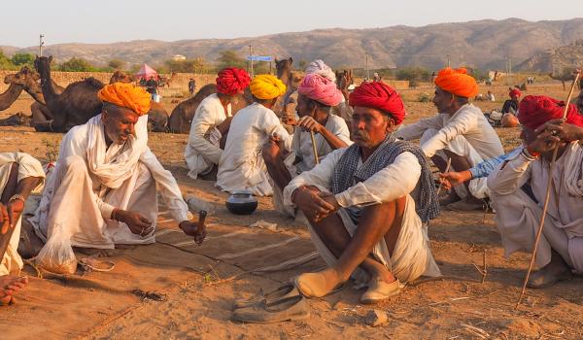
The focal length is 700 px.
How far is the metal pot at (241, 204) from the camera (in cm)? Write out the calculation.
Endpoints: (225, 202), (257, 202)
Real size ≈ 28.0 cm
Apparent size = 257 - 225 = 32 px
Distance = focal length * real size / apparent size = 700 * 28.0 / 32 = 612.5 cm
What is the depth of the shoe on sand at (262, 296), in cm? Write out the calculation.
Endpoints: (233, 307), (296, 287)
Real size ≈ 35.3 cm
Apparent size = sqrt((296 - 233)^2 + (307 - 287)^2) = 66 px
Distance = focal length * real size / apparent size = 700 * 35.3 / 66 = 374.4 cm
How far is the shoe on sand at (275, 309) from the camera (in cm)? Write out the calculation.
Endpoints: (231, 316), (309, 306)
Real size ≈ 39.9 cm
Apparent size = sqrt((309 - 231)^2 + (316 - 306)^2) = 79 px
Distance = focal length * real size / apparent size = 700 * 39.9 / 79 = 353.5 cm
